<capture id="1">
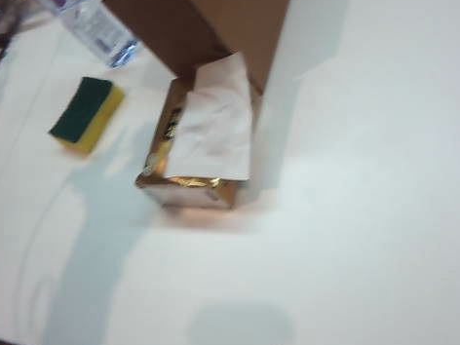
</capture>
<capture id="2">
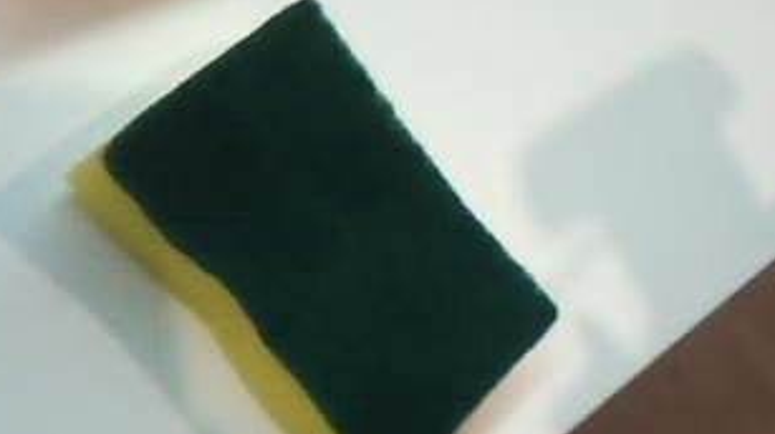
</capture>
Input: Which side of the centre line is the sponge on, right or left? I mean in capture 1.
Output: left
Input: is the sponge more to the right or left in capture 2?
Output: left
